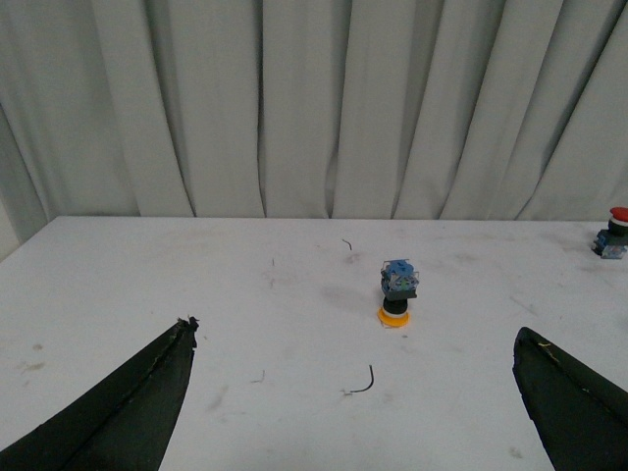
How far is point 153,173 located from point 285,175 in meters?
0.21

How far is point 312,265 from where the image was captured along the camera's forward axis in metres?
0.57

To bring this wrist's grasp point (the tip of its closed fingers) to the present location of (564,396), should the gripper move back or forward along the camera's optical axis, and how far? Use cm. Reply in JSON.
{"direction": "back", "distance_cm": 2.0}

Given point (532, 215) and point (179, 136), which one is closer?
point (179, 136)

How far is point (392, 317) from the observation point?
0.47 m

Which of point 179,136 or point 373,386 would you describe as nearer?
point 373,386

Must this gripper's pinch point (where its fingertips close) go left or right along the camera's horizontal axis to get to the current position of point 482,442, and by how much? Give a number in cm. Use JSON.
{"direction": "right", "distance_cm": 14.1}

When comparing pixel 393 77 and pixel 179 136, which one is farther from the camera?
pixel 179 136

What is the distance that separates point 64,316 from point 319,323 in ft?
1.02

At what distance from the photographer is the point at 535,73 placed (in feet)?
1.75

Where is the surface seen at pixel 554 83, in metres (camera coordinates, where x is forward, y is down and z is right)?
(0.553, -0.225, 0.343)

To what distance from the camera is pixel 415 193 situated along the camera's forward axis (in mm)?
669

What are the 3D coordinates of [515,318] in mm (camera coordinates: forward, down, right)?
(490, 97, 253)

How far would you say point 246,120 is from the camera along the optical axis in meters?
0.58

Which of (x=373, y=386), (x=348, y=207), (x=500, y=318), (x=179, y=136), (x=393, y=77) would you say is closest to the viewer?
(x=373, y=386)

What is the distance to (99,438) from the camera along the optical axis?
6.3 cm

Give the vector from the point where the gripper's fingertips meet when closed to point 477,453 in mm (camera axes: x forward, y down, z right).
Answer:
(235, 163, 133)

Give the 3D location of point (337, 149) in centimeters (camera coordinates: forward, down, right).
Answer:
(62.1, -14.5, 3.6)

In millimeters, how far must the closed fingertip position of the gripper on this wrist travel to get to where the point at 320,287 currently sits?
432

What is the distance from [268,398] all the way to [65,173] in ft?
1.69

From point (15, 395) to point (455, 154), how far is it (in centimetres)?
64.2

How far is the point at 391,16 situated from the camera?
496 millimetres

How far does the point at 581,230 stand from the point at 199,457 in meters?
0.70

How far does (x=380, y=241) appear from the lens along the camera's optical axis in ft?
2.09

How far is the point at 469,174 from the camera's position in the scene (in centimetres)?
63.4

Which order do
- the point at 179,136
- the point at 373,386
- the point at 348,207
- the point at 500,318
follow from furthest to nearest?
the point at 348,207
the point at 179,136
the point at 500,318
the point at 373,386

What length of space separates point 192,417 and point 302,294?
0.681 ft
